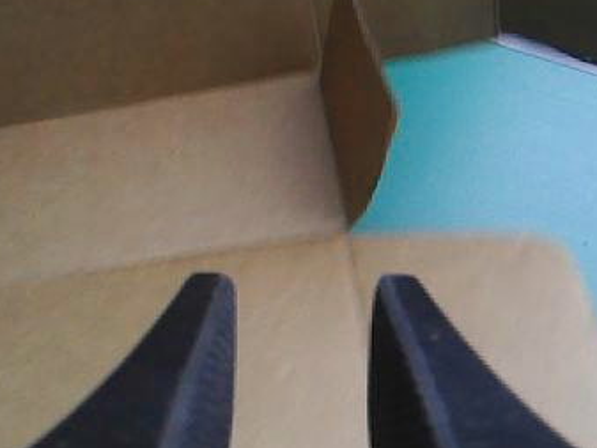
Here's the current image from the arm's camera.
1. So how far away from us is point <167, 374> in this picture?
(A) 7.6 inches (B) 3.6 inches
B
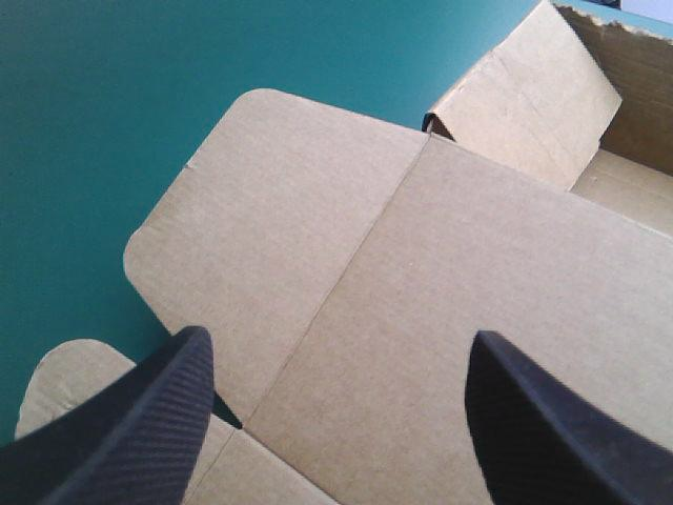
2. So how far away from us is point <511, 402> in this picture?
(A) 3.8 inches (B) 2.3 inches (C) 1.4 inches
A
